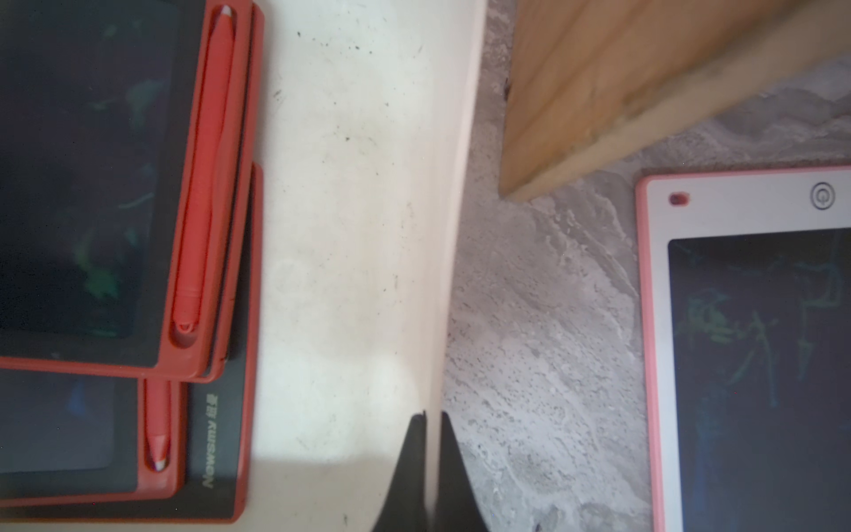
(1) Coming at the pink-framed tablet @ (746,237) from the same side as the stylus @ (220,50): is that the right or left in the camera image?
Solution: left
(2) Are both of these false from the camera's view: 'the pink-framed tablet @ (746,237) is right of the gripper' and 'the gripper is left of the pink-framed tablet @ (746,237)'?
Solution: no
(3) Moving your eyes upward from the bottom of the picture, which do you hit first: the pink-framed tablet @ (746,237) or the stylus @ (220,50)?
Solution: the pink-framed tablet
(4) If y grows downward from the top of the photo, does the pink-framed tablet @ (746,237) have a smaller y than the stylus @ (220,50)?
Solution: no
